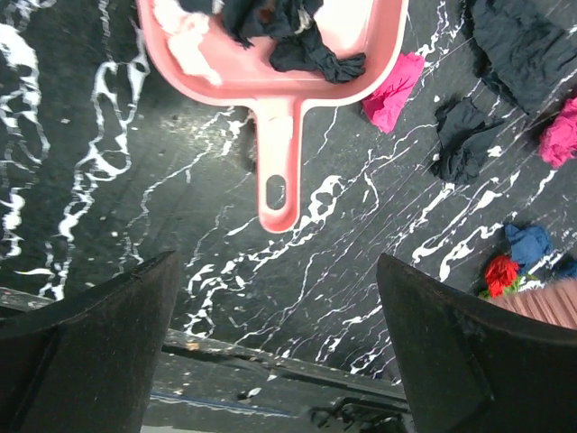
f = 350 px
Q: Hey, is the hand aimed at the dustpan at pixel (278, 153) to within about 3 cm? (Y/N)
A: Y
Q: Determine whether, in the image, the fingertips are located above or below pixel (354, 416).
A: In the image, the fingertips are above pixel (354, 416).
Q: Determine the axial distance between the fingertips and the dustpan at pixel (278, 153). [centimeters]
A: Still 8.6 cm.
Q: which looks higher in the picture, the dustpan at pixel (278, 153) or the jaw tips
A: The dustpan at pixel (278, 153) is higher in the picture.
